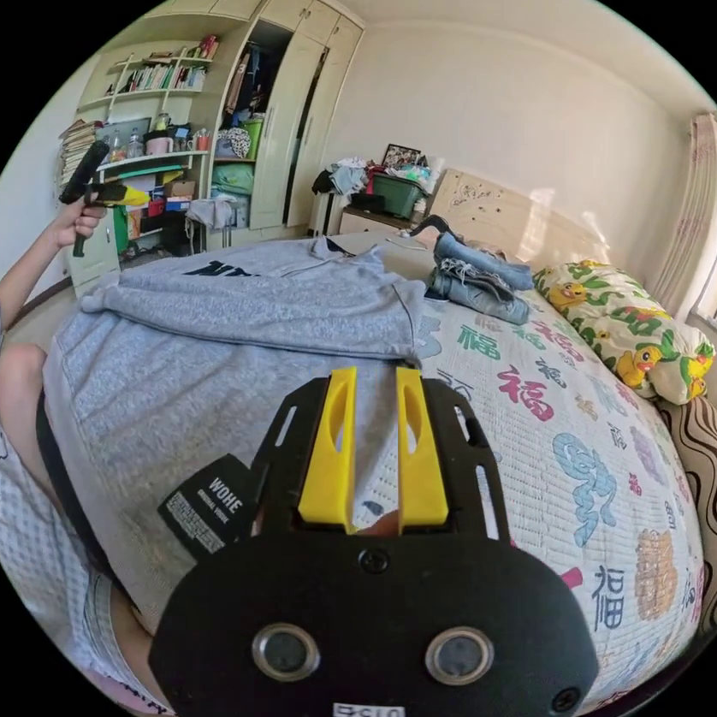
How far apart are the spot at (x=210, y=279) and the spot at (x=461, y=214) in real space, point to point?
roughly 236.7 cm

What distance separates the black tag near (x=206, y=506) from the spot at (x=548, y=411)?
roughly 52.6 cm

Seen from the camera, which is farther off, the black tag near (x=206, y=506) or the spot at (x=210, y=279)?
the spot at (x=210, y=279)

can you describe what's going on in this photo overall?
it's a bedroom seen over a gripper with two jaws, pointed at a bed with clothes laid out on it. someone sits at the left side of the bed holding up another hand-held device. behind the bed there are shelves with books, a wardrobe and a cluttered bedside area.

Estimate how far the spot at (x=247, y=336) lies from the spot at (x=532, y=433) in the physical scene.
roughly 46.2 cm

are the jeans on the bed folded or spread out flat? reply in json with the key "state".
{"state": "folded"}

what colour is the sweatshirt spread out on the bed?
it's grey.

